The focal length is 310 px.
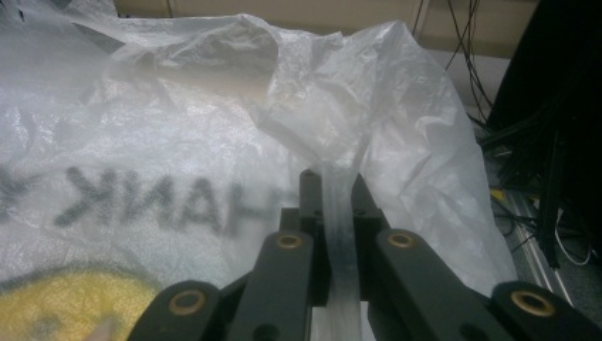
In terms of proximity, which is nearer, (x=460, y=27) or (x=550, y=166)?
(x=550, y=166)

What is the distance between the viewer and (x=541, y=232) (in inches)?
40.90

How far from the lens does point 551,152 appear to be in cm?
105.0

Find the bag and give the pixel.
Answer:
(213, 112)

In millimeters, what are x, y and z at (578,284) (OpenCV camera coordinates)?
(871, 358, 962)

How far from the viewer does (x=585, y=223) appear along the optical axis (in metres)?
1.02

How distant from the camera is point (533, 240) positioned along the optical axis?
1.06 meters

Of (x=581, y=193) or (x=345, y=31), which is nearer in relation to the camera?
(x=581, y=193)

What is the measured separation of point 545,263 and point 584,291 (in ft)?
0.37

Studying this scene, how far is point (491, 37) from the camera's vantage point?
133.3 cm

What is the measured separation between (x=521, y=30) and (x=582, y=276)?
98.4 centimetres

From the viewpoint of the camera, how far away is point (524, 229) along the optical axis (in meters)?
1.09

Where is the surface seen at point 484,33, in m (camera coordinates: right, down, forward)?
(0.798, -0.595, 1.326)

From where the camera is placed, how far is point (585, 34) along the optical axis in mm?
916

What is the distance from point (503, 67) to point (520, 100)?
1.096 ft

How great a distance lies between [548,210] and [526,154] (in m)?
0.22

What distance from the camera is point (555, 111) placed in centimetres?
100.4
